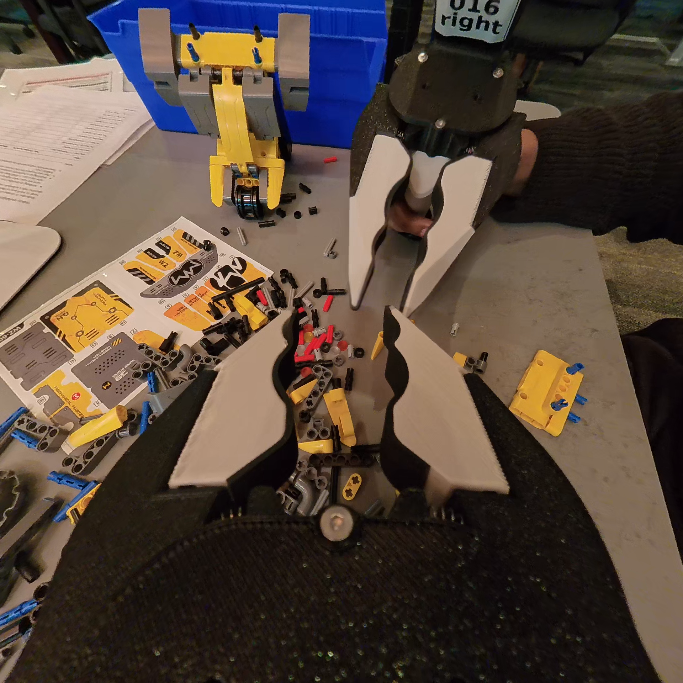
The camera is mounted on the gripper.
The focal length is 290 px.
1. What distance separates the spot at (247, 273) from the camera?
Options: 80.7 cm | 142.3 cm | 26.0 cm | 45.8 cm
26.0 cm
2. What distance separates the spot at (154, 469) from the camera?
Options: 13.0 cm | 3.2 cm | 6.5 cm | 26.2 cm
6.5 cm
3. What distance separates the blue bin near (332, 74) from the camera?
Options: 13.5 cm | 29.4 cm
29.4 cm
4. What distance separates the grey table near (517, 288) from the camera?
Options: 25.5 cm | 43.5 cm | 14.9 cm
25.5 cm
